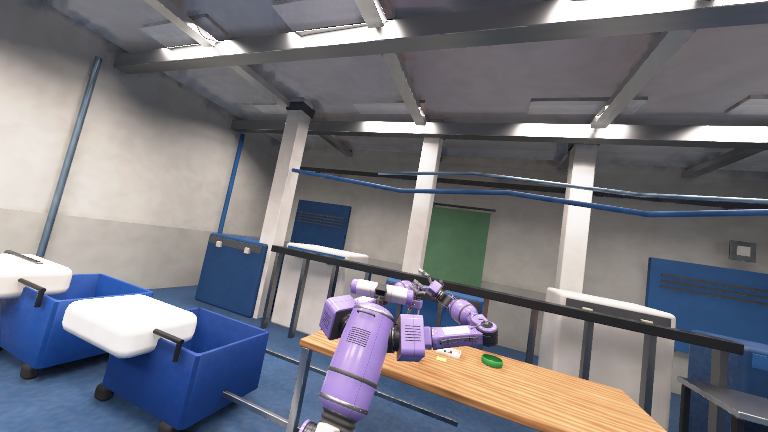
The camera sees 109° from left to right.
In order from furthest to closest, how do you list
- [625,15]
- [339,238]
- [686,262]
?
[339,238] > [686,262] > [625,15]

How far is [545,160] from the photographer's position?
5.928 meters

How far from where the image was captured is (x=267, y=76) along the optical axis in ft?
14.915

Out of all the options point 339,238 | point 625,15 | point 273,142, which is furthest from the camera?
point 273,142

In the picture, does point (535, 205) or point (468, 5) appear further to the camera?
point (535, 205)

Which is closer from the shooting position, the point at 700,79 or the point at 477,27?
the point at 477,27

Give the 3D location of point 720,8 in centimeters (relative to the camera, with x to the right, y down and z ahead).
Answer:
(232.5, -143.4, 192.4)

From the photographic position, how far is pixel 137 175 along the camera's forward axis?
4889mm

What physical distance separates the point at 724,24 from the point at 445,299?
2865mm

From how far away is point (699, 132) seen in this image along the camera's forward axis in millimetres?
3594

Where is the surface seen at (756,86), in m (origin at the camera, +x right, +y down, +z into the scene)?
(3.993, -1.388, 2.985)

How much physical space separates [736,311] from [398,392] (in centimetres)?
572.1

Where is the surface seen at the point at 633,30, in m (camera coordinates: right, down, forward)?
(1.974, -1.468, 2.204)

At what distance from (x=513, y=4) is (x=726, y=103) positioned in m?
3.055

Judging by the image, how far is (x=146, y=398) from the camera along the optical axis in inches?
79.54

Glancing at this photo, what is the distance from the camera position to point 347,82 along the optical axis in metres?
4.306

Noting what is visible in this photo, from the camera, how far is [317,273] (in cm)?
441.1

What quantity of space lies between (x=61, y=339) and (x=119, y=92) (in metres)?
4.048

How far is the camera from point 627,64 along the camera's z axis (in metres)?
2.997

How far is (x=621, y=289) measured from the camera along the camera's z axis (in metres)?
5.169

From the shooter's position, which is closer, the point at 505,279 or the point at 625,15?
the point at 625,15

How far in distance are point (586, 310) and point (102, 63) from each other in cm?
743.0

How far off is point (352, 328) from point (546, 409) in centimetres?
124.1
